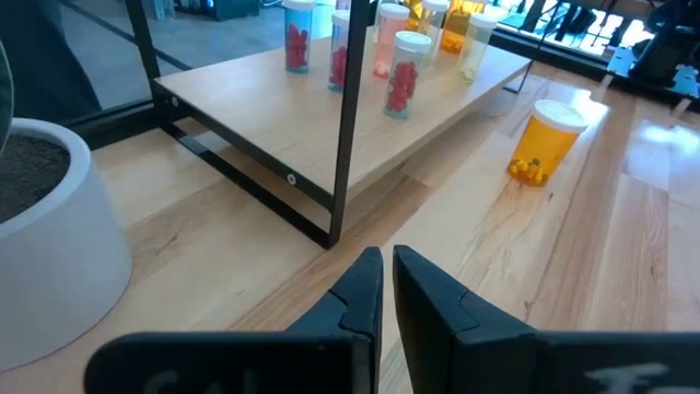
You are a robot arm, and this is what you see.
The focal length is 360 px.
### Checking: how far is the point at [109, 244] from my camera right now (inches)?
Roughly 6.6 in.

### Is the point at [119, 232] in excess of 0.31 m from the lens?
no

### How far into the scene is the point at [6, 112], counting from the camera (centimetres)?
I'd say 13.0 cm.

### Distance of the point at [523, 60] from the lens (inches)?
Depth: 17.6 in.

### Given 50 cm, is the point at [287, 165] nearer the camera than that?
yes

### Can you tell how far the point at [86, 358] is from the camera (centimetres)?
Somewhere near 15.9 cm.

